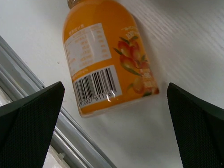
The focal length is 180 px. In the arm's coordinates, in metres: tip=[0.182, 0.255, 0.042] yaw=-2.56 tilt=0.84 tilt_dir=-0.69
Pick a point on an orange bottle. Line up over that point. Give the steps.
Orange bottle: pixel (102, 60)
Spot straight below the gripper: (114, 87)
Offset right in the image: about 0.004 m
Offset up in the image: about 0.025 m
Image right, in the arm's axes = (cos(yaw), sin(yaw)) = (cos(-2.56), sin(-2.56)) = (-0.836, -0.549)
Image up, in the arm's axes = (-sin(yaw), cos(yaw)) = (0.549, -0.836)
Move = offset right * image right + offset up * image up = 0.004 * (-0.836, -0.549) + 0.025 * (0.549, -0.836) = (0.010, -0.023) m
Goal = tip + move = (0.182, 0.255) + (0.010, -0.023) = (0.192, 0.232) m
Distance to move = sqrt(0.010^2 + (-0.023)^2) = 0.025 m
Lined up before moving (within 0.02 m)? 0.025 >= 0.02, so no
